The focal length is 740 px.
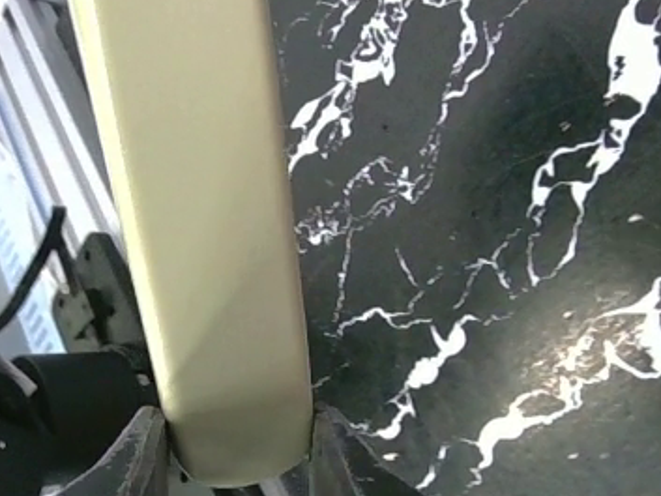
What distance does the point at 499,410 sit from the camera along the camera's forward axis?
238 mm

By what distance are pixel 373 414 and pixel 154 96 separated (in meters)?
0.184

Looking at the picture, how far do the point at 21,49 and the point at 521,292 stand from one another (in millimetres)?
396

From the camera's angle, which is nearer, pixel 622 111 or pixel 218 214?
pixel 218 214

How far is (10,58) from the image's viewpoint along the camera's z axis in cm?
50.0

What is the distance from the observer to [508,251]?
9.48 inches

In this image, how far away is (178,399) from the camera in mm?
128

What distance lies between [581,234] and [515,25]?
0.232 feet

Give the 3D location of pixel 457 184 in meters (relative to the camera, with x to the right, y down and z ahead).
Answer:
(0.042, -0.021, 0.256)

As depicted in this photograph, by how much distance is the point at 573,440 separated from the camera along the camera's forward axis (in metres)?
0.221

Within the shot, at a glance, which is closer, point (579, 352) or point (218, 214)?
point (218, 214)

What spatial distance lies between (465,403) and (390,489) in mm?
156

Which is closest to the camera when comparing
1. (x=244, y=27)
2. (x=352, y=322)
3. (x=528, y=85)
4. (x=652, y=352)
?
(x=244, y=27)

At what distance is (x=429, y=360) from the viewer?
25.8 cm

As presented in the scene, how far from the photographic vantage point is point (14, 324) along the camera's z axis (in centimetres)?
47.6

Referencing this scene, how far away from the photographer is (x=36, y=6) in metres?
0.502

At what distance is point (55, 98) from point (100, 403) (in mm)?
225

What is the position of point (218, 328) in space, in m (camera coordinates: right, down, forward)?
(-0.020, 0.014, 0.126)

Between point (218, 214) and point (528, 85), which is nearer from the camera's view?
point (218, 214)

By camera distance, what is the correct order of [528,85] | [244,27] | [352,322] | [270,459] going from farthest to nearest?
[352,322] → [528,85] → [270,459] → [244,27]

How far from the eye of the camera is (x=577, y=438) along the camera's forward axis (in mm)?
220

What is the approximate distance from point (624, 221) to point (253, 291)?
5.28 inches

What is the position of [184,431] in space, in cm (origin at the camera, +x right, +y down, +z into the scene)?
(-2.7, 3.3, 13.0)
